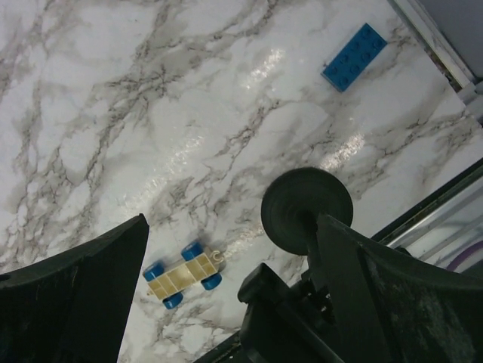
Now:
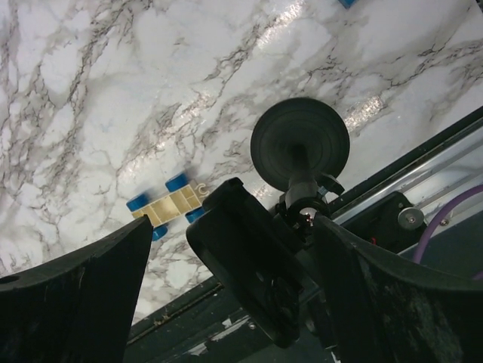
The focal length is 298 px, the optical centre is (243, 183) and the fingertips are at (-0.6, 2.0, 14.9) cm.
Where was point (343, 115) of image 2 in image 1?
[344, 181]
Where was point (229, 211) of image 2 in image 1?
[263, 299]
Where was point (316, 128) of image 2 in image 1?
[322, 195]
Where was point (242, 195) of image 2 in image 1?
[272, 282]
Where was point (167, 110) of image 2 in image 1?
[181, 183]
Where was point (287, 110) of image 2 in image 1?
[294, 180]
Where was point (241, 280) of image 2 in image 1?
out of view
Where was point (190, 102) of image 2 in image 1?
[202, 176]
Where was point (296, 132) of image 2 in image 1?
[303, 200]
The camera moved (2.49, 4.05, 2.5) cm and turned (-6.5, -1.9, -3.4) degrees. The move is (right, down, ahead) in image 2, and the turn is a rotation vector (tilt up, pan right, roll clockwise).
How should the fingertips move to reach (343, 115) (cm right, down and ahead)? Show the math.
In image 1: (344, 181)
Lens distortion: small
Without the rotation = (344, 181) rotated by (6.5, 1.9, 3.4) degrees = (357, 153)
Shift in y = 153 − 115 = 38 px
Pixels from centre = 153 − 183 = -30 px
Depth = (focal length × move down − pixels from centre × move ahead) / shift = (298 × 4.05 − (-30) × 2.5) / 38 = (1206.9 − (-75)) / 38 = 1281.9 / 38 = 33.7 cm
Right of the camera = (x − centre x) × depth / focal length = (343 − 243) × 33.7 / 298 = 11.3 cm
Down from the camera = (y − centre y) × depth / focal length = (115 − 183) × 33.7 / 298 = -7.7 cm
From the fingertips = (right, down, depth) − fingertips = (11.3, -7.7, 33.7) − (-0.6, 2.0, 14.9) = (11.9, -9.7, 18.8) cm
Between the fingers? no
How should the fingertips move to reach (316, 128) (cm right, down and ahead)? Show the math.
In image 1: (322, 195)
Lens distortion: small
Without the rotation = (322, 195) rotated by (6.5, 1.9, 3.4) degrees = (333, 166)
Shift in y = 166 − 128 = 38 px
Pixels from centre = 166 − 183 = -17 px
Depth = (focal length × move down − pixels from centre × move ahead) / shift = (298 × 4.05 − (-17) × 2.5) / 38 = (1206.9 − (-42.5)) / 38 = 1249.4 / 38 = 32.9 cm
Right of the camera = (x − centre x) × depth / focal length = (316 − 243) × 32.9 / 298 = 8.1 cm
Down from the camera = (y − centre y) × depth / focal length = (128 − 183) × 32.9 / 298 = -6.1 cm
From the fingertips = (right, down, depth) − fingertips = (8.1, -6.1, 32.9) − (-0.6, 2.0, 14.9) = (8.7, -8.1, 18.0) cm
Between the fingers? no
